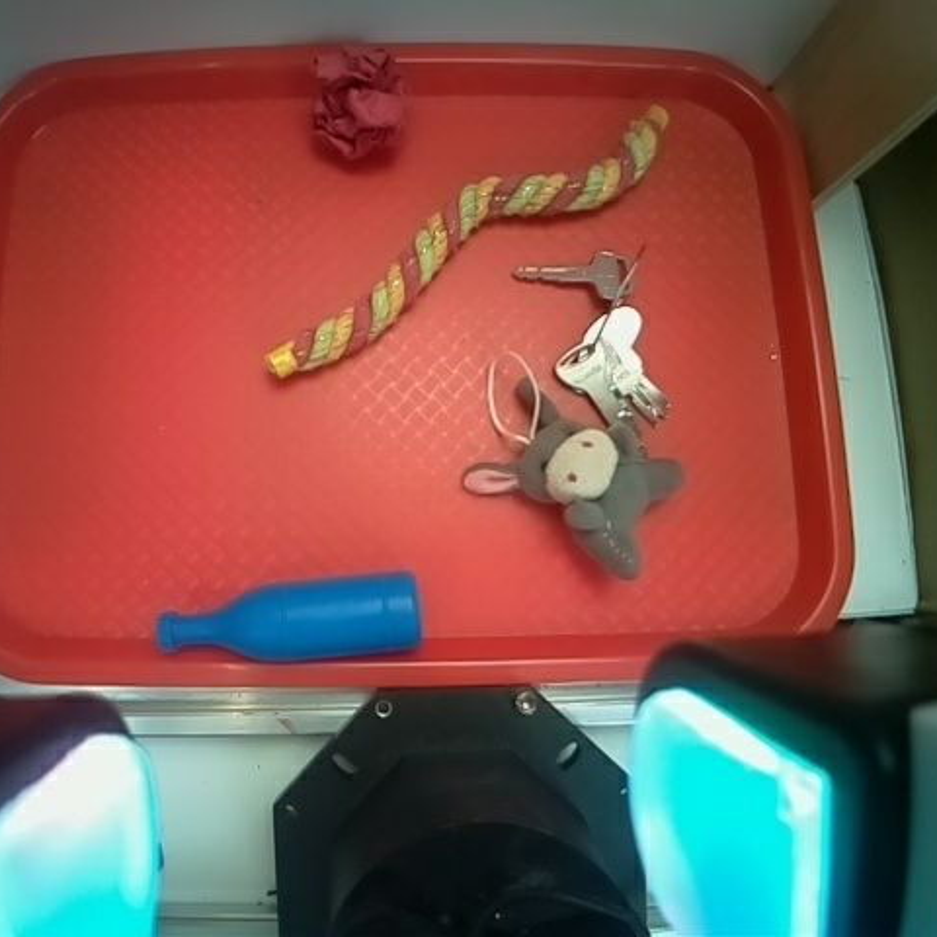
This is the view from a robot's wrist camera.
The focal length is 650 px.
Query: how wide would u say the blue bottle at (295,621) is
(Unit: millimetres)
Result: It's about 31 millimetres across.
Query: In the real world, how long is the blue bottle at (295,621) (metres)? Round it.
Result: around 0.11 metres
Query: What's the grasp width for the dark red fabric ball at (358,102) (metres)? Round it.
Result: Somewhere near 0.04 metres.
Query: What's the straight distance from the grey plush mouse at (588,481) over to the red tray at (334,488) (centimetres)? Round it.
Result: Around 11 centimetres.
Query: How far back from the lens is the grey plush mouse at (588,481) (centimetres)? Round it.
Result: I'd say 26 centimetres.
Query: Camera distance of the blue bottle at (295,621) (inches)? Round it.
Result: Its depth is about 10 inches.
